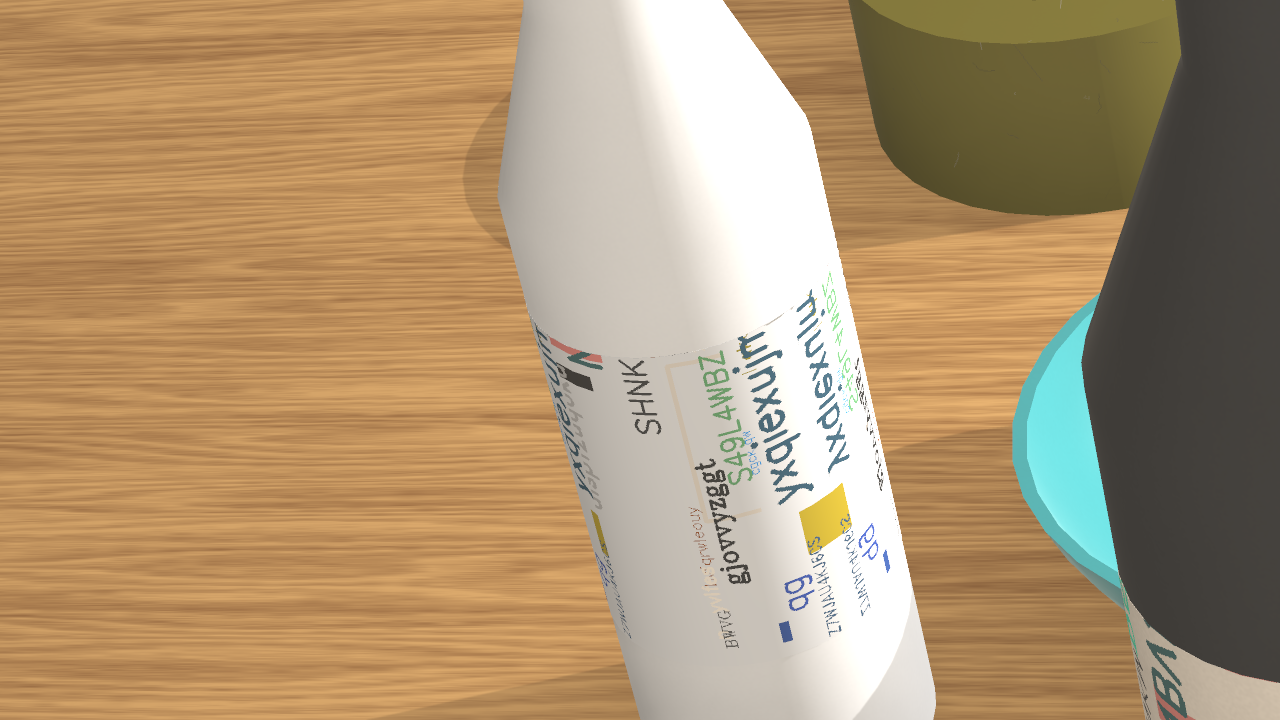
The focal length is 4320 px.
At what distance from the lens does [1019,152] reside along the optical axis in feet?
3.30

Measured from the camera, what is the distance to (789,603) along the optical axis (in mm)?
832

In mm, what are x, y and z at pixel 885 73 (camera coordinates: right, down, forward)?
(58, -68, 1023)

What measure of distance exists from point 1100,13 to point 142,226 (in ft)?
0.85

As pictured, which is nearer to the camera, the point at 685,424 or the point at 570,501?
the point at 685,424

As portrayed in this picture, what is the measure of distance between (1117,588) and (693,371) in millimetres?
98

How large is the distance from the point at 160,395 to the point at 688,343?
266mm

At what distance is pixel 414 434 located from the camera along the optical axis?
39.20 inches

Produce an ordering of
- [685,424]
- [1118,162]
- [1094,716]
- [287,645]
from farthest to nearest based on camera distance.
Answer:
[1118,162] → [287,645] → [1094,716] → [685,424]

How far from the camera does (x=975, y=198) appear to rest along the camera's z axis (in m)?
1.02

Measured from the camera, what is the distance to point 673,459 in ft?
2.66

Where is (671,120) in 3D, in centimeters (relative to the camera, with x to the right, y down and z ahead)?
(0.6, -4.3, 77.8)

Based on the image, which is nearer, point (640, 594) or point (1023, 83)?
point (640, 594)

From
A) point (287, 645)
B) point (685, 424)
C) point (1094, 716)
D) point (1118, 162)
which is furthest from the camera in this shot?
point (1118, 162)

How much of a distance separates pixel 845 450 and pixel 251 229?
29.6 centimetres

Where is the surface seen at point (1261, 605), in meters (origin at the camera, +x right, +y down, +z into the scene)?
(0.090, 0.036, 0.626)

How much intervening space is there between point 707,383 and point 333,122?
0.34 metres

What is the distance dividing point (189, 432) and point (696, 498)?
23.2 cm

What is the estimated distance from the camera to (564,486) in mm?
967

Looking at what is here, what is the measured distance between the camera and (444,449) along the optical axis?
38.91 inches

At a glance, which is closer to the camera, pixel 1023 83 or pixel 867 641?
pixel 867 641

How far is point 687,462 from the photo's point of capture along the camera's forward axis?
0.81m

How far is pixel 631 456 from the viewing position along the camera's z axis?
0.81 m
